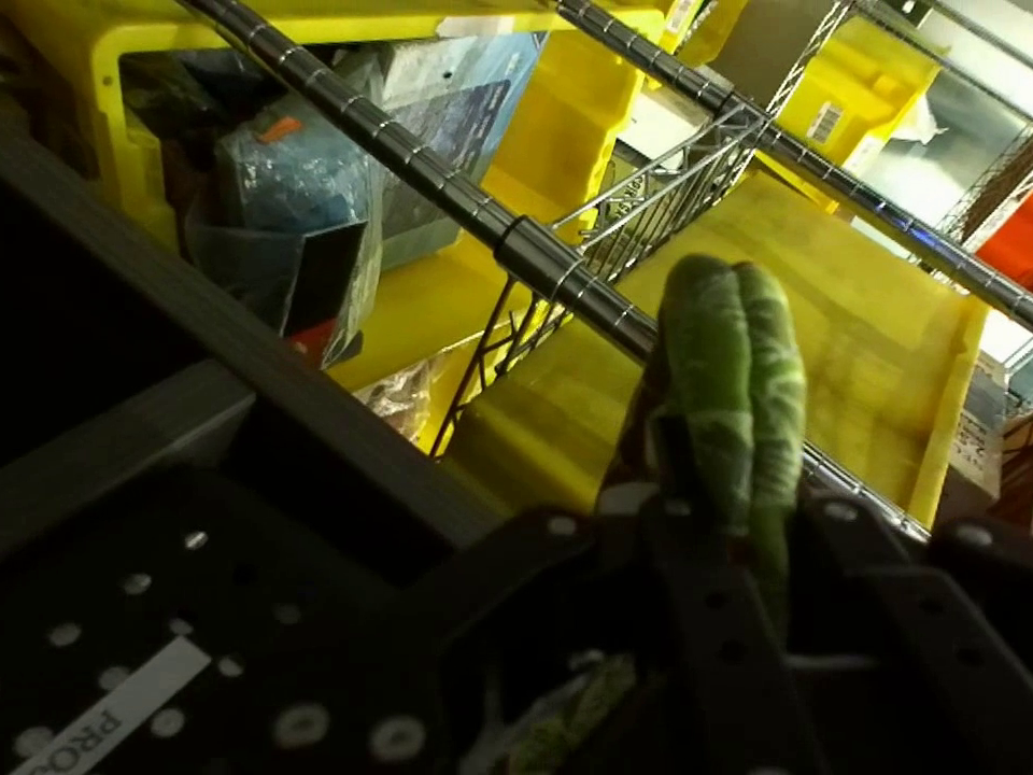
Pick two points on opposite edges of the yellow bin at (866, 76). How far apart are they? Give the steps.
True size ≈ 24.6 cm
Opposite edges: (811, 61), (899, 124)
Size in the image = √((899 − 811)² + (124 − 61)²) = 108 px
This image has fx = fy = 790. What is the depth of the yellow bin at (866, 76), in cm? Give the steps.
Depth = focal length × true size ÷ size in the image = 790 × 24.6 ÷ 108 = 179.9 cm
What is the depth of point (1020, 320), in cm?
61.2
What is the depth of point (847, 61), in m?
1.777
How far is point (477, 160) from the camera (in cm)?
92.6
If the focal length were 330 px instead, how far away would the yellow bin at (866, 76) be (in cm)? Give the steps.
Depth = focal length × true size ÷ size in the image = 330 × 24.6 ÷ 108 = 75.2 cm
